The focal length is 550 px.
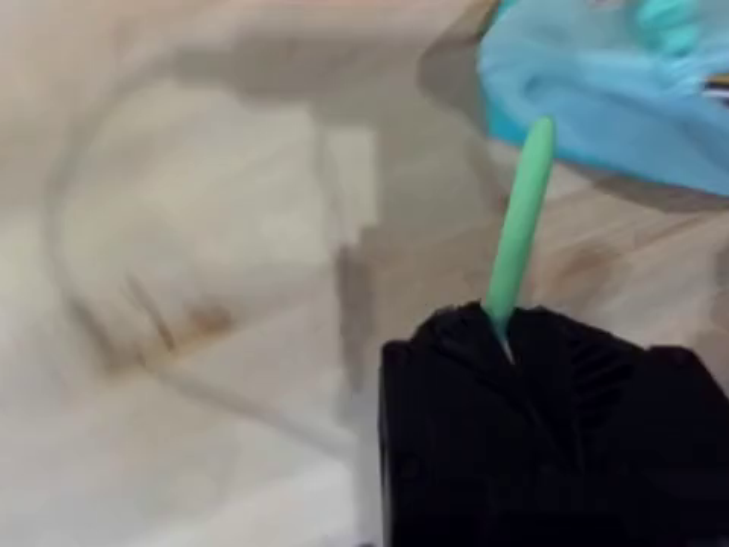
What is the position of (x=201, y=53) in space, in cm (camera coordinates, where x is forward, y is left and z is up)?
(26.9, 7.8, 10.6)

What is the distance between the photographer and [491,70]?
0.818 feet

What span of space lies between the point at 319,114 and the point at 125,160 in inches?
3.90

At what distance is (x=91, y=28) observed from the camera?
261 millimetres

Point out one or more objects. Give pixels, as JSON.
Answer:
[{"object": "pen", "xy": [520, 213]}]

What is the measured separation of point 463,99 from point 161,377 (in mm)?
219

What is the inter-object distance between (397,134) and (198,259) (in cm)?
12.2

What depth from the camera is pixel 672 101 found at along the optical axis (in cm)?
20.4

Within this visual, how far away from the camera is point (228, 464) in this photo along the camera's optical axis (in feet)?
1.041

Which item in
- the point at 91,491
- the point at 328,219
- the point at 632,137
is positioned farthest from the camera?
the point at 91,491

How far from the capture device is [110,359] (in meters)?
0.299

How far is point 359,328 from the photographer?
308 millimetres

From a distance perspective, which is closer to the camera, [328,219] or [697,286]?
[328,219]

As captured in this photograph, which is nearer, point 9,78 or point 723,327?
point 9,78

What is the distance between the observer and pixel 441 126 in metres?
0.288

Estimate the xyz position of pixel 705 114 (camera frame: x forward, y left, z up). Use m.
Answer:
(0.207, -0.128, 0.060)

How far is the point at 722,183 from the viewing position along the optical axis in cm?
25.5

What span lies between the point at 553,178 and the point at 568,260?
47mm
